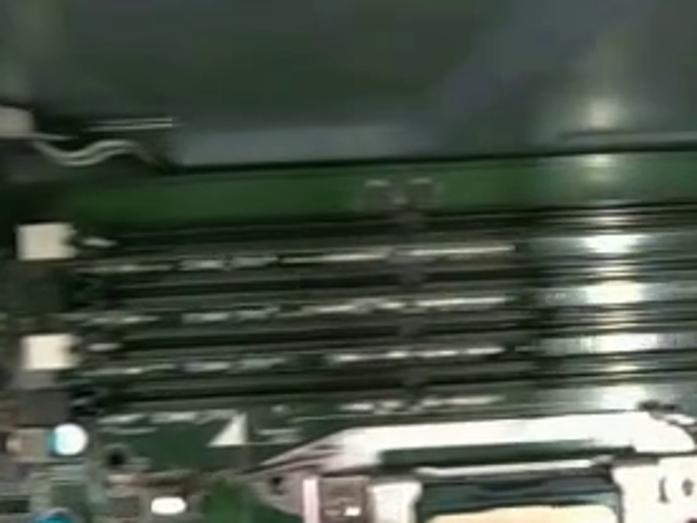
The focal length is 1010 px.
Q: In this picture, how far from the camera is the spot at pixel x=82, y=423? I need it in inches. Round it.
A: I'd estimate 8 inches.
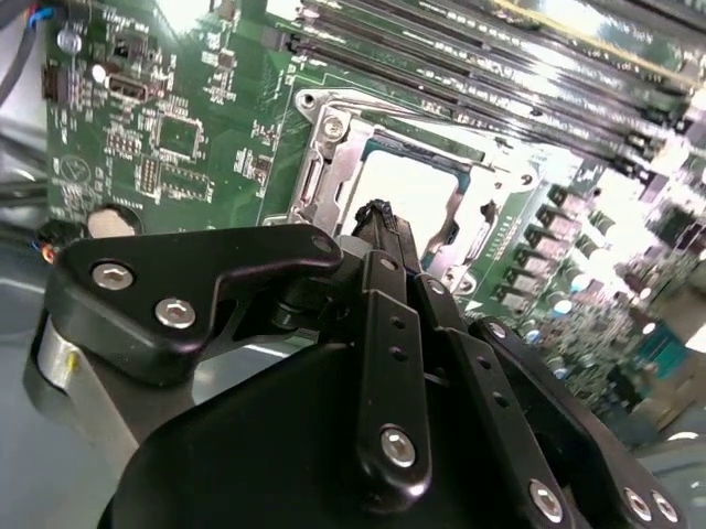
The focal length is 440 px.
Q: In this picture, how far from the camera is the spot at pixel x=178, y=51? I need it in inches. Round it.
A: I'd estimate 6 inches.
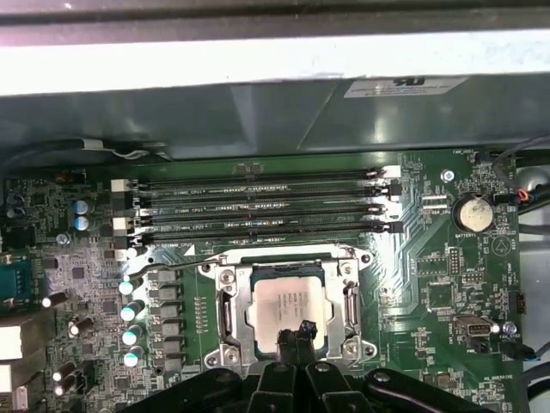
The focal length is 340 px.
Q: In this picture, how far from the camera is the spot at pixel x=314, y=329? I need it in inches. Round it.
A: I'd estimate 6 inches.
